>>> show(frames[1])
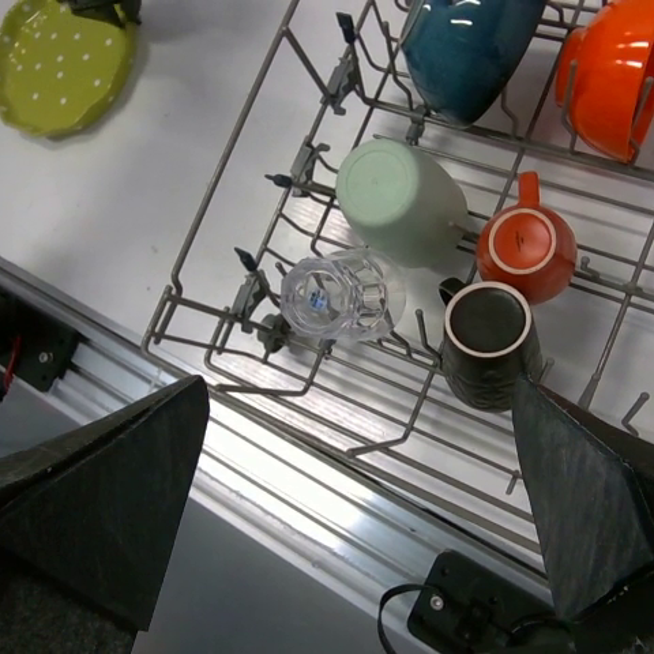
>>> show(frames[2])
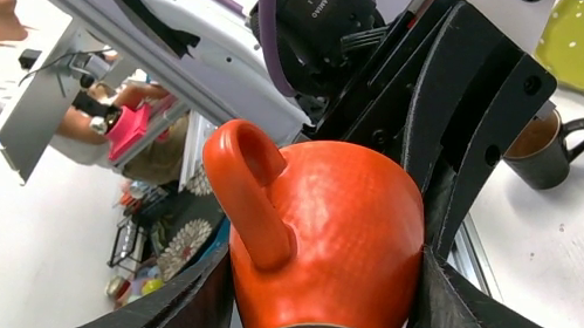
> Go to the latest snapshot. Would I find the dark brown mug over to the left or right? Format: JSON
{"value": "right"}
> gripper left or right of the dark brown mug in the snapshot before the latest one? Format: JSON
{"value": "left"}
